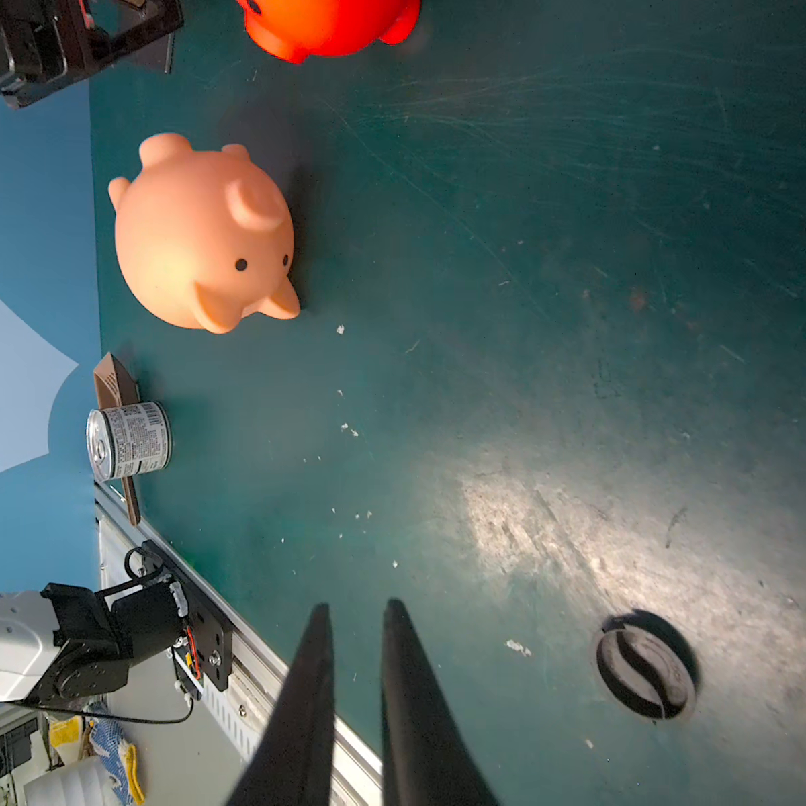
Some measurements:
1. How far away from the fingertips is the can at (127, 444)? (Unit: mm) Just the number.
433
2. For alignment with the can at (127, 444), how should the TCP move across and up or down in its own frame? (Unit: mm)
left by 226 / down by 171
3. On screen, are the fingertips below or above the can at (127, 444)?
below
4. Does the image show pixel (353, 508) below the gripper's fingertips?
no
